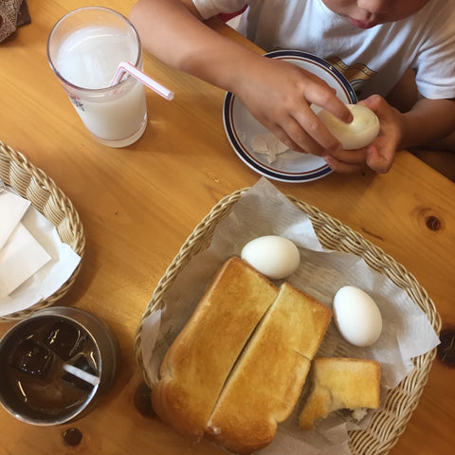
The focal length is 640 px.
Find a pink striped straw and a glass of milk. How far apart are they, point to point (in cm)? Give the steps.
Pink striped straw: pixel (141, 79), depth ≈ 51.9 cm
Glass of milk: pixel (96, 70), depth ≈ 54.8 cm
Offset in the image plane ≈ 4.5 cm
Depth offset = 54.8 - 51.9 = 2.9 cm
Straight-line distance = √(offset in the image plane² + depth offset²) = √(4.5² + 2.9²) = 5.4 cm
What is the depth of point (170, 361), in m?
0.526
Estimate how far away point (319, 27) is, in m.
0.665
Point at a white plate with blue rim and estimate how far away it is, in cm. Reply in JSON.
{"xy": [254, 129], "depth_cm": 62.0}
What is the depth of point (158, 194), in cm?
59.5
